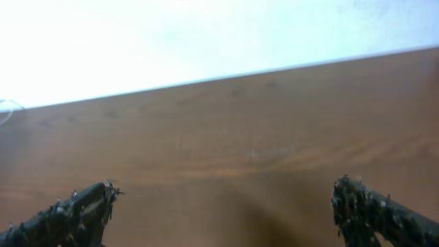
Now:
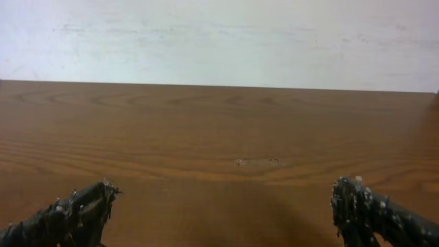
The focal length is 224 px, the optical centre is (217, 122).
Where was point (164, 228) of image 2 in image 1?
[193, 226]
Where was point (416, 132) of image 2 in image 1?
[424, 94]
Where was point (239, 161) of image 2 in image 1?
[251, 153]
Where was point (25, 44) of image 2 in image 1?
[38, 73]
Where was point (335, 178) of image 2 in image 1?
[343, 155]
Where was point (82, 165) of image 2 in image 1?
[113, 179]
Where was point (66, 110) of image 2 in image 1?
[88, 129]
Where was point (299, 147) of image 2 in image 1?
[306, 130]
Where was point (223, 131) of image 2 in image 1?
[232, 125]
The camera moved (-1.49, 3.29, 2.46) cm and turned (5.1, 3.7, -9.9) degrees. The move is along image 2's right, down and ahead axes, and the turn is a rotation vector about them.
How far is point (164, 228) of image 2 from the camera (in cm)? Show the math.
Match in image 1: (193, 226)
Lens distortion: small
Corrected for the turn = (193, 226) rotated by (-5.1, -3.7, 9.9) degrees = (156, 245)
Disparity in y = 245 - 228 = 17 px
Pixels from centre = 245 - 122 = 123 px
Depth = (focal length × move down - pixels from centre × move ahead) / disparity = (224 × 3.29 - 123 × 2.46) / 17 = (736.96 - 302.58) / 17 = 434.38 / 17 = 25.6 cm
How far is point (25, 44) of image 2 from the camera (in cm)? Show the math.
Match in image 1: (38, 73)
Lens distortion: small
Corrected for the turn = (38, 73) rotated by (-5.1, -3.7, 9.9) degrees = (27, 59)
Disparity in y = 59 - 44 = 15 px
Pixels from centre = 59 - 122 = -63 px
Depth = (focal length × move down - pixels from centre × move ahead) / disparity = (224 × 3.29 - (-63) × 2.46) / 15 = (736.96 - (-154.98)) / 15 = 891.94 / 15 = 59.5 cm
